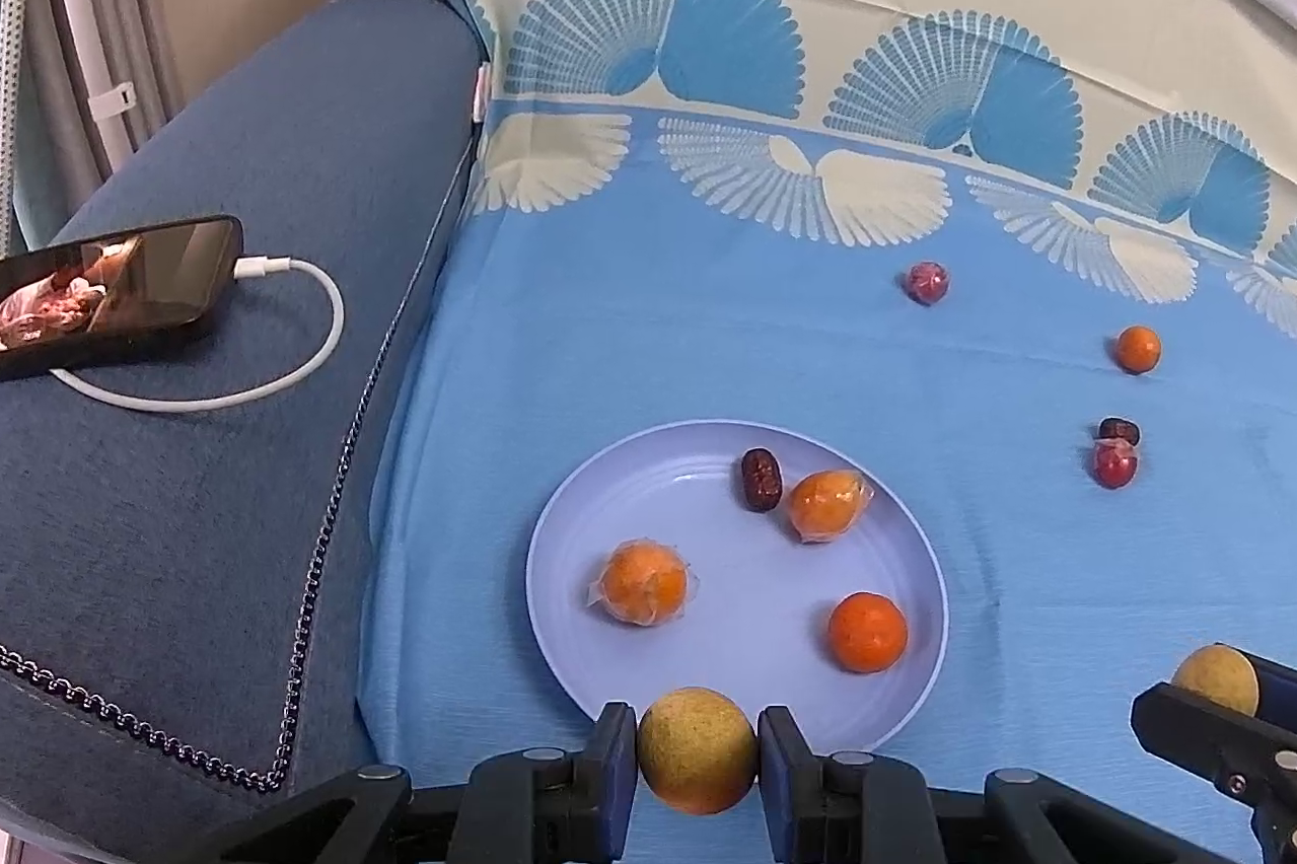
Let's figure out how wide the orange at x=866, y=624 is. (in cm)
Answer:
3.7 cm
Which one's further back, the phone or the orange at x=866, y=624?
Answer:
the orange
